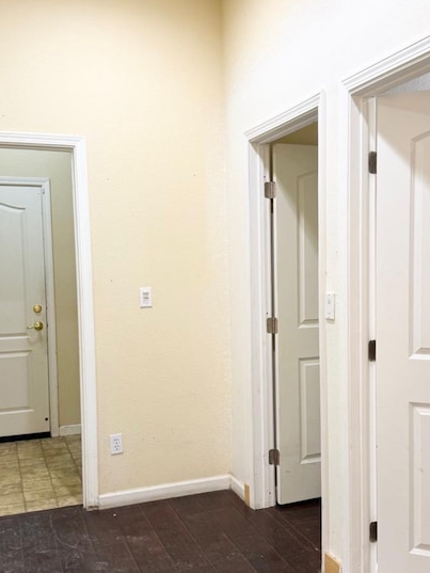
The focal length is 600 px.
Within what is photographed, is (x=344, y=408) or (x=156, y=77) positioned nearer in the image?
(x=344, y=408)

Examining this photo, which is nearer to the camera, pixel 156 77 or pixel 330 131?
pixel 330 131

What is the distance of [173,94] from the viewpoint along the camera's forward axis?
11.8ft

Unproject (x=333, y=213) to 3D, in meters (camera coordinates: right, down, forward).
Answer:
(0.49, -0.30, 2.50)

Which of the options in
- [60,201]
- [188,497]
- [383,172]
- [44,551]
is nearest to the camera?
[383,172]

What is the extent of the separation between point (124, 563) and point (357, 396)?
4.63ft

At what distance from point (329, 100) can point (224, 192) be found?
1293mm

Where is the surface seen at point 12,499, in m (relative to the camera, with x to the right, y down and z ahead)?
(-1.25, 1.32, 3.77)

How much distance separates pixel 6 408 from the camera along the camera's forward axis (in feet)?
16.6

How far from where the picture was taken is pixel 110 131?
348 cm

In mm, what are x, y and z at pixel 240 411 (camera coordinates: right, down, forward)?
(156, 752, 3601)

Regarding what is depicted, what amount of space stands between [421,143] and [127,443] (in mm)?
2342

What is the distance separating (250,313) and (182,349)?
1.70ft

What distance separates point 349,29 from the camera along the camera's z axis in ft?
7.75

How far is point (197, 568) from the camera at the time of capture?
9.10ft

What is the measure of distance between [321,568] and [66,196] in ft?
12.0

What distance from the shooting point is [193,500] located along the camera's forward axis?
3.57 m

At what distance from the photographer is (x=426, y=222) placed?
89.0 inches

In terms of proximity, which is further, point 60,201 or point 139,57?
point 60,201

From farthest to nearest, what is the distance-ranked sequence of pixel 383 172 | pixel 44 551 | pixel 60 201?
1. pixel 60 201
2. pixel 44 551
3. pixel 383 172

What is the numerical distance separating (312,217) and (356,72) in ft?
4.03

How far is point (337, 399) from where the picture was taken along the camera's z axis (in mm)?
2493

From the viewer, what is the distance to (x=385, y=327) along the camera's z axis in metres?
2.36
